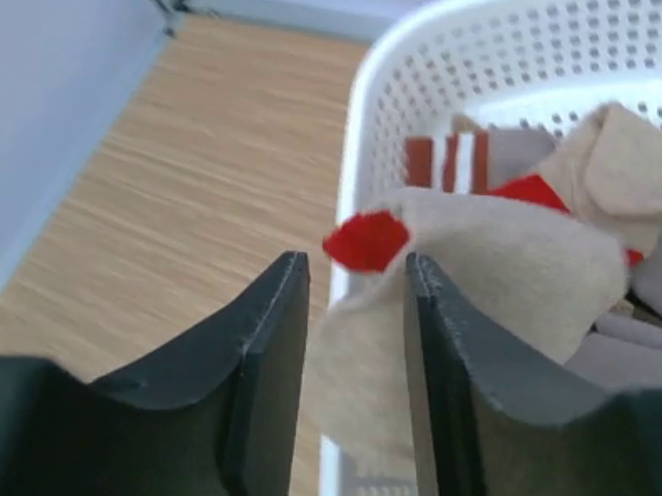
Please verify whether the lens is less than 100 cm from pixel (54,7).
yes
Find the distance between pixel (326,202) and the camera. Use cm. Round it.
Maybe 46 cm.
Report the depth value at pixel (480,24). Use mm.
It's about 386 mm away.
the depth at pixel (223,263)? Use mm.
I'd estimate 473 mm.
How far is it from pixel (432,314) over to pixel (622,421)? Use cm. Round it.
About 7 cm apart.
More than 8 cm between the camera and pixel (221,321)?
yes
